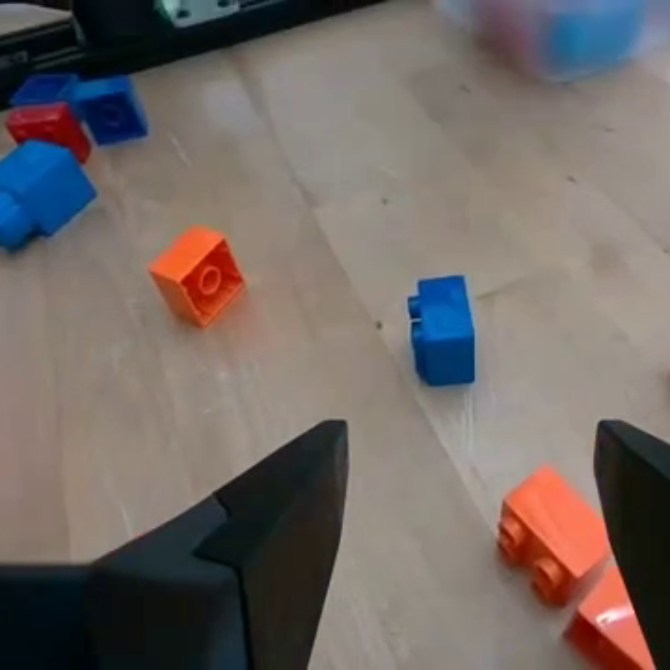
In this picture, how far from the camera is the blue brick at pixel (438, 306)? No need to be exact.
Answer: 9 inches.
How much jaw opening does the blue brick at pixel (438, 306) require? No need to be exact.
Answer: 1 inch.
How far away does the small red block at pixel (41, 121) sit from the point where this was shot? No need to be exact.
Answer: 14 inches.
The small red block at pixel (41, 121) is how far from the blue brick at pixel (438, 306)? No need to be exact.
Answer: 11 inches.
